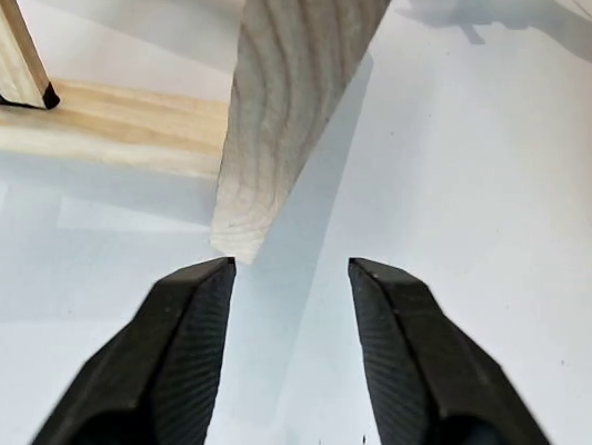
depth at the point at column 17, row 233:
15.8 centimeters
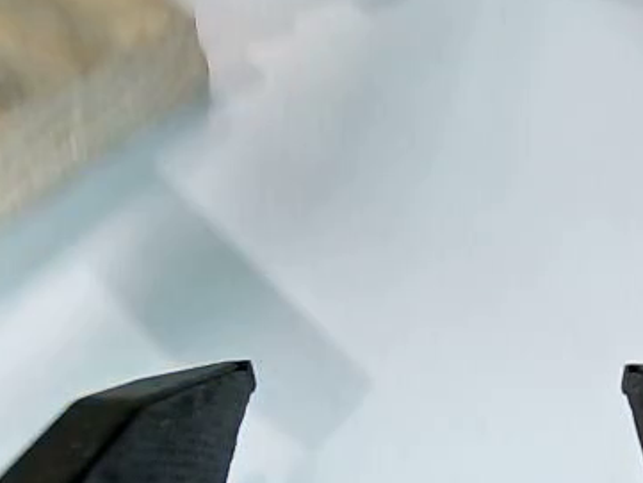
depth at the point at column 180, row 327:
14.9 centimeters
